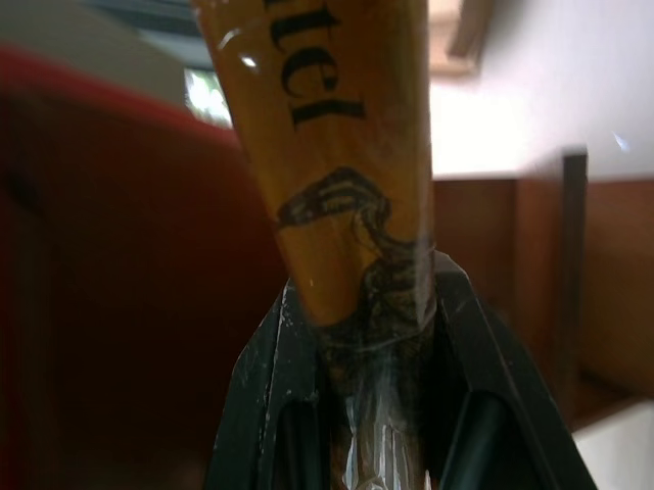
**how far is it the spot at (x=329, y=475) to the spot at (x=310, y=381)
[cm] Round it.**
About 2 cm.

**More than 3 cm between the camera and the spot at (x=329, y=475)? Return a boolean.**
true

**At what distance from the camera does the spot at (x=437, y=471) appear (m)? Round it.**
Roughly 0.06 m from the viewpoint.

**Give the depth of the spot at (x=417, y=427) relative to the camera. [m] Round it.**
I'd estimate 0.06 m.

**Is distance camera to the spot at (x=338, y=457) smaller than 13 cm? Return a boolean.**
true

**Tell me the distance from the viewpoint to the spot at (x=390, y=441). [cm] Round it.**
Depth: 6 cm.

